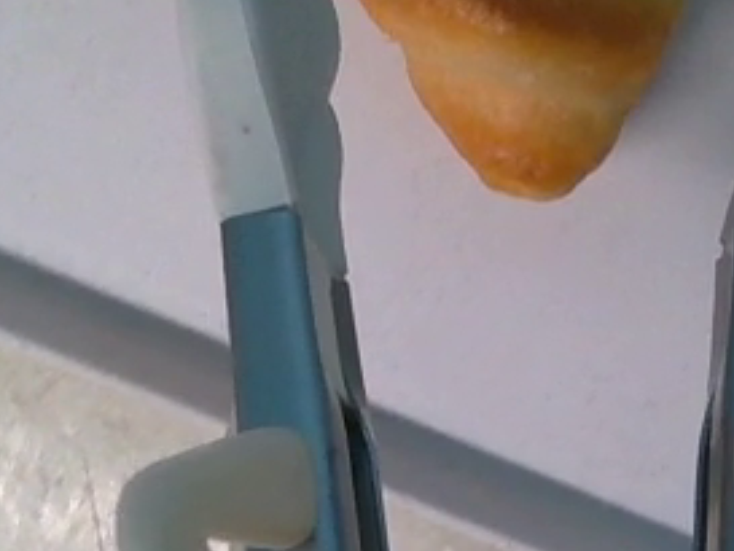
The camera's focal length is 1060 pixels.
What depth does the camera see the surface at (302, 482) at? Tell me briefly.
Answer: Estimated at 86 millimeters.
What's the distance to the surface at (240, 485) from the camera position? Tell me briefly.
Answer: Looks like 83 millimeters.
Checking: how far is the surface at (552, 541) from my camera right now? Tell me briefly.
Answer: Looks like 176 millimeters.
